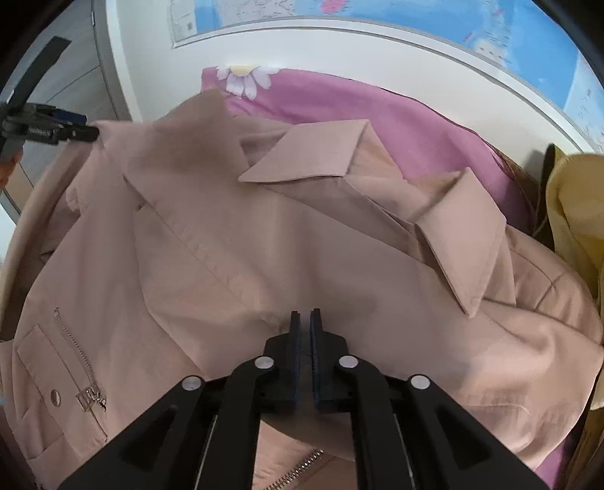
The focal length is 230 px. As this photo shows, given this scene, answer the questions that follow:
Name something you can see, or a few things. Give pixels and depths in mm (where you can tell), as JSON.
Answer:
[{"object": "world map", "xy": [490, 30]}, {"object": "dusty-pink jacket", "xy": [234, 241], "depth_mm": 141}, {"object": "yellow garment", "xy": [578, 211]}]

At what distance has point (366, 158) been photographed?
0.203m

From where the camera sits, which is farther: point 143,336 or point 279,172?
point 279,172

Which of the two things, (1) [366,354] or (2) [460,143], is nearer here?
(1) [366,354]

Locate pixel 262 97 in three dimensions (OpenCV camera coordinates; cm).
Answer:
(-6.7, -26.5, 30.9)

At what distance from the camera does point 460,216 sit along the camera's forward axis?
0.135 metres

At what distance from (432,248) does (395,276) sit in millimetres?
32

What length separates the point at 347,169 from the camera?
17.3cm

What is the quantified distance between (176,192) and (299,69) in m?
0.260

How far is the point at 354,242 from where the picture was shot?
0.141 metres

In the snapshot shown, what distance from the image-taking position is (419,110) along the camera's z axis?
0.187 meters

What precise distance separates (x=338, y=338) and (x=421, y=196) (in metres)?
0.146

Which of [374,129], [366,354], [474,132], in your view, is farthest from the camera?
[374,129]

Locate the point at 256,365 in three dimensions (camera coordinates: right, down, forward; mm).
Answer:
(-16, 37, 73)

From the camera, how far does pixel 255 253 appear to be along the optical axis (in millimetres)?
141

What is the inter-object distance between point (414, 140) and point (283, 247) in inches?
7.57

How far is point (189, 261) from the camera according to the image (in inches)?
5.12

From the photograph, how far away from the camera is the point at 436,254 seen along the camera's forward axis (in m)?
0.125
